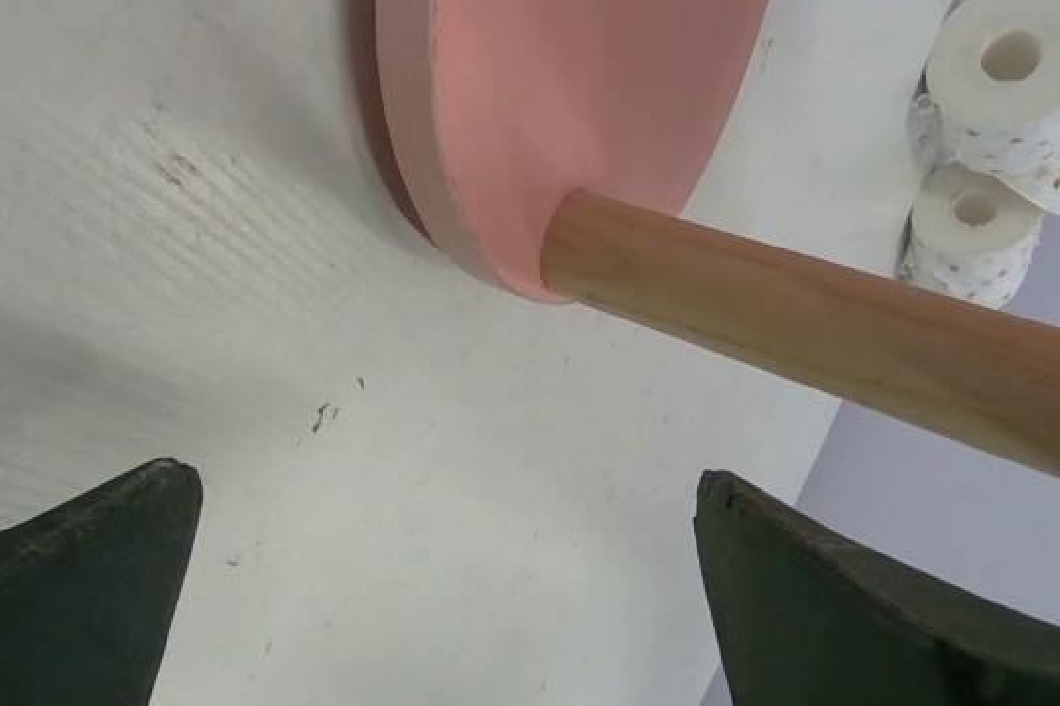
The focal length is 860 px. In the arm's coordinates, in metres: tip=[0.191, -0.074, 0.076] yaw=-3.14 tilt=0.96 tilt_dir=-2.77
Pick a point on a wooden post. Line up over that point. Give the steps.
Wooden post: pixel (1053, 399)
Going straight down, the gripper lands at: (183, 347)
Offset right in the image ≈ 0.093 m
Offset up in the image ≈ 0.001 m
Image right, in the arm's axes = (cos(yaw), sin(yaw)) = (cos(-3.14), sin(-3.14)) = (-1.000, -0.002)
Image up, in the arm's axes = (-sin(yaw), cos(yaw)) = (0.002, -1.000)
Move = offset right × image right + offset up × image up = 0.093 × (-1.000, -0.002) + 0.001 × (0.002, -1.000) = (-0.093, -0.001) m
Target = tip + move = (0.191, -0.074) + (-0.093, -0.001) = (0.098, -0.075) m
Distance to move = √((-0.093)² + (-0.001)²) = 0.093 m
Lined up to begin with (within 0.02 m)? 0.093 ≥ 0.02, so no
